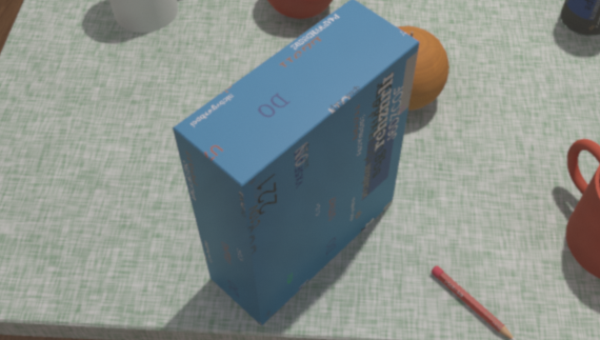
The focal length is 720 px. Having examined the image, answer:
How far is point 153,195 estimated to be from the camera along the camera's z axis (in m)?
0.649

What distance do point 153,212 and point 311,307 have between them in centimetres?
16.4

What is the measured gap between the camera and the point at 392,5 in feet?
2.581

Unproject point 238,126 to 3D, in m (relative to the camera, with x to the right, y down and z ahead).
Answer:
(-0.037, -0.026, 0.436)

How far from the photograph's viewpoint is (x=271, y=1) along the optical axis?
74.6 cm

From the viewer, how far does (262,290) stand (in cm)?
53.1

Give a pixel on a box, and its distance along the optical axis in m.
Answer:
[298, 156], 0.443 m

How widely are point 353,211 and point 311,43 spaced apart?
158mm

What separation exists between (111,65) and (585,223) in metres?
0.475

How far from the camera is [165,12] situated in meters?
0.757

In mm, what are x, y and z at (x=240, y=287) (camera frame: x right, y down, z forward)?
(-45, 89, 551)

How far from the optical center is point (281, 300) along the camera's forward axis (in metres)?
0.575

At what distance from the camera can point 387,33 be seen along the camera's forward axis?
0.481 metres

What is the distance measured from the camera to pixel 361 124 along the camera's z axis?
0.487m
